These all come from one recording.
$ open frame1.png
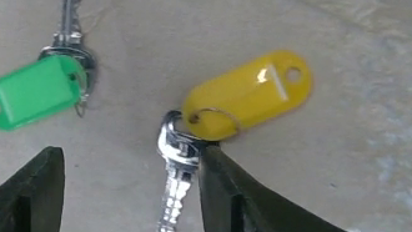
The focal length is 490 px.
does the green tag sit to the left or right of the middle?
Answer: Left
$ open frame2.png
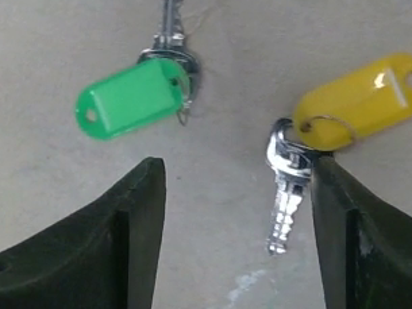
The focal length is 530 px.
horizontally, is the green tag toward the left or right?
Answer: Left
